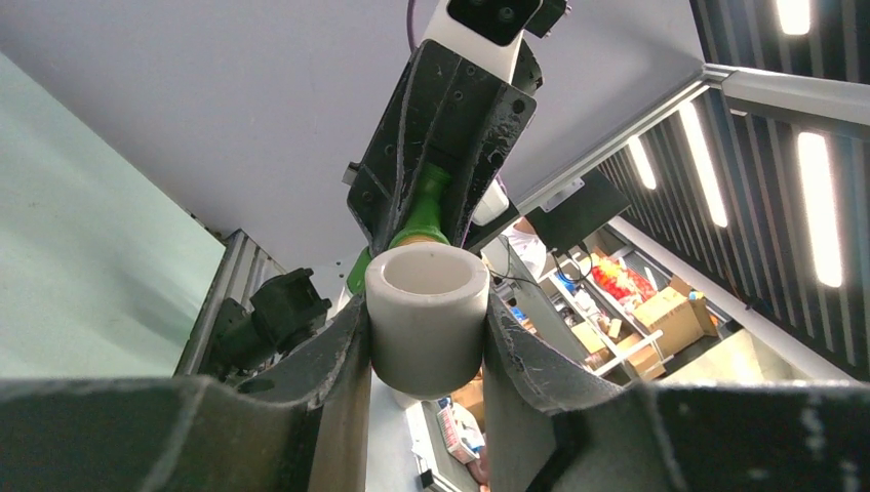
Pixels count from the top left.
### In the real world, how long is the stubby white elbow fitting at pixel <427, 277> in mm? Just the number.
44

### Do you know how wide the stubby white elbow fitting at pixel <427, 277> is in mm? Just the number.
29

